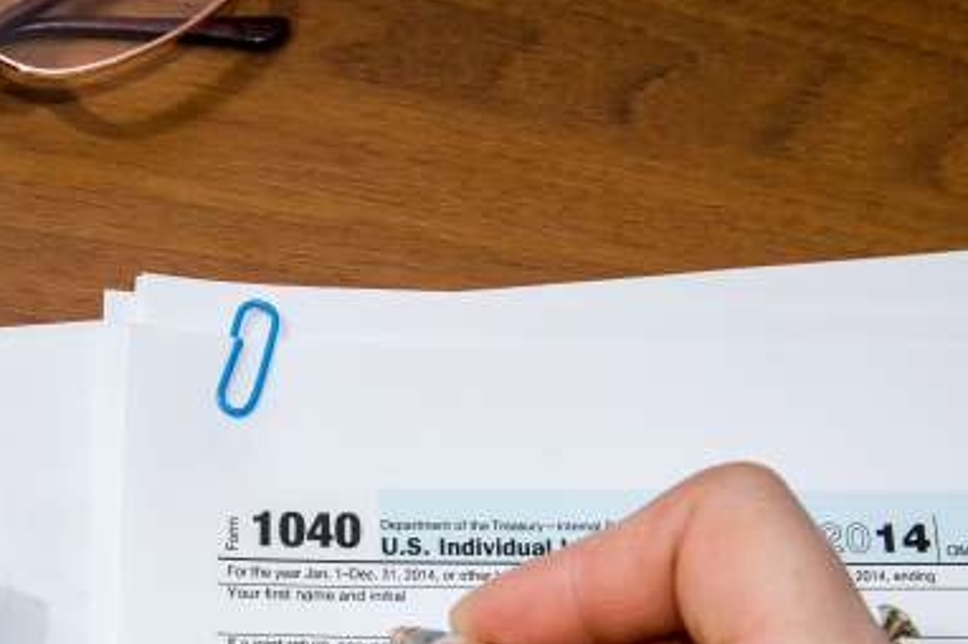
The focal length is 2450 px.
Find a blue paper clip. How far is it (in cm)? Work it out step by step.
Location: (236, 358)
Edges: (231, 417), (262, 300)
Size in pixels = √((262 − 231)² + (417 − 300)²) = 121 px
Real size ≈ 2.4 cm
Depth = focal length × real size / size in pixels = 2450 × 2.4 / 121 = 48.6 cm
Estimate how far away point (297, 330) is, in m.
0.50
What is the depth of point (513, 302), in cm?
50.3
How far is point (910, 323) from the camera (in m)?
0.50
